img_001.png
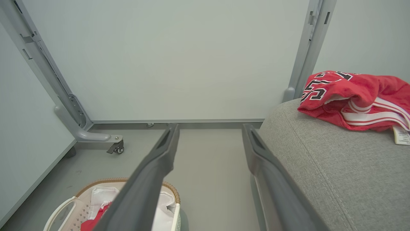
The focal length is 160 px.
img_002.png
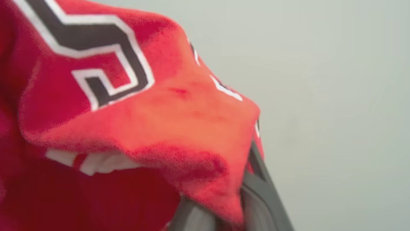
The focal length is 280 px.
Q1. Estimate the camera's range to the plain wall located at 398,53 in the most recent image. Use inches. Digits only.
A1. 17.6

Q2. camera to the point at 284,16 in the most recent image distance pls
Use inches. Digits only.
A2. 19.3

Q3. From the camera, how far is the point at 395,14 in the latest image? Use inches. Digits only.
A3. 16.9

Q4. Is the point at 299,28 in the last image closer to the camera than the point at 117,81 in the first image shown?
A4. yes

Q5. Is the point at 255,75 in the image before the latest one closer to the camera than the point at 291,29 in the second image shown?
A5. no

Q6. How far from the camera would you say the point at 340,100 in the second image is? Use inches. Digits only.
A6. 19.7

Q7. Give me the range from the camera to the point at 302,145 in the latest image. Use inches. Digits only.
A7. 21.5

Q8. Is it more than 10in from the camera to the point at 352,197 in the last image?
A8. yes

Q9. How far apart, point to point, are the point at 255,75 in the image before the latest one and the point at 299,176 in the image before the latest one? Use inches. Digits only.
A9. 17.4

